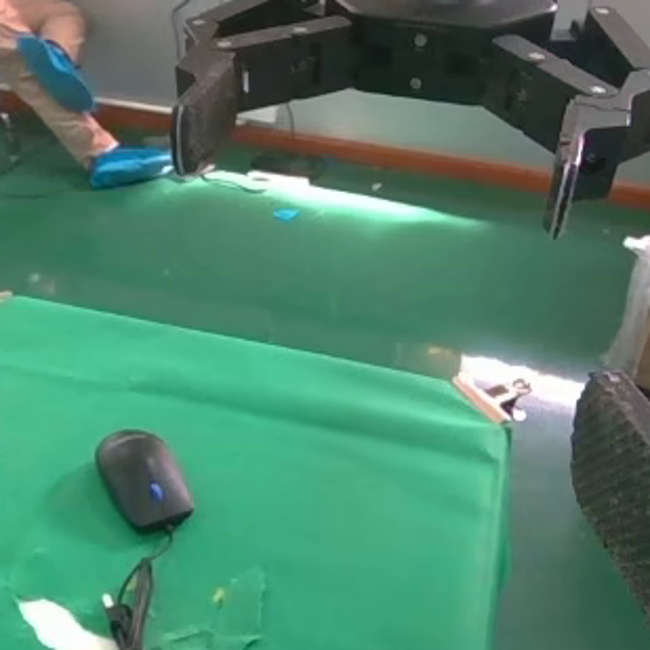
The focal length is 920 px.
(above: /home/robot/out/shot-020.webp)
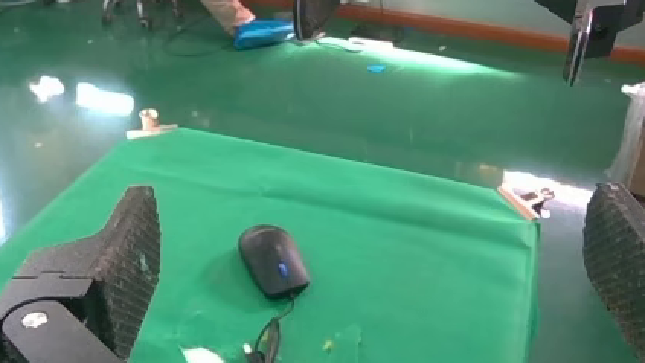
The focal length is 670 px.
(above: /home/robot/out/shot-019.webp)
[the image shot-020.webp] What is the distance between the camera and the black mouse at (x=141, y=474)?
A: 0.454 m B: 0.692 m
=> B: 0.692 m
